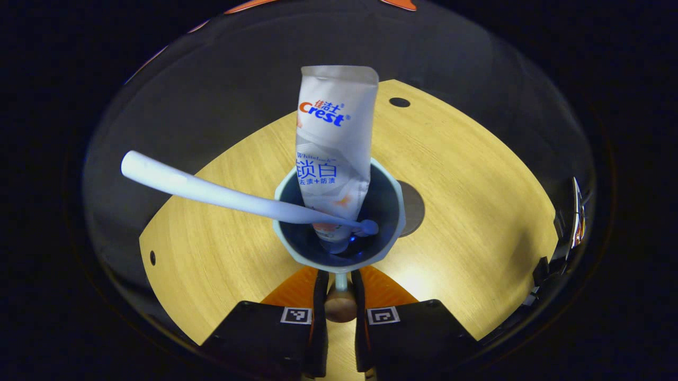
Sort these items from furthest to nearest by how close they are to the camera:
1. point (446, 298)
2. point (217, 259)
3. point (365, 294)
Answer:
point (217, 259) → point (446, 298) → point (365, 294)

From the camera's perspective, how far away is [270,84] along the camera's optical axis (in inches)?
9.96

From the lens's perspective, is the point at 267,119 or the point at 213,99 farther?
the point at 267,119

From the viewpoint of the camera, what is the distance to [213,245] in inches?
9.65

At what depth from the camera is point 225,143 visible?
31.8 cm

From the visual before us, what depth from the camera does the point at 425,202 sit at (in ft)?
0.792

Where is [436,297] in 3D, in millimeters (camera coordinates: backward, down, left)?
(-171, 171, -143)

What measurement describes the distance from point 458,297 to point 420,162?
0.279 metres

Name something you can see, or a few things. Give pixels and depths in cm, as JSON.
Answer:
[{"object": "coaster", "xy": [412, 209], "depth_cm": 23.7}]

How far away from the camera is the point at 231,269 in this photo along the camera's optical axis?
0.723 ft

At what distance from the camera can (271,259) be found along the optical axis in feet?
0.746

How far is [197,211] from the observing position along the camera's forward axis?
28.7cm

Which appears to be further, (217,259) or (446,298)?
(217,259)

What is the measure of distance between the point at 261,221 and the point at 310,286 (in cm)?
20.3

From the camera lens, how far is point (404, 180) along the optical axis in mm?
266

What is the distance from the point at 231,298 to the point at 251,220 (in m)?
0.172

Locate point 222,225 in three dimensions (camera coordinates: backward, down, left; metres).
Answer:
(-0.266, 0.069, 0.221)
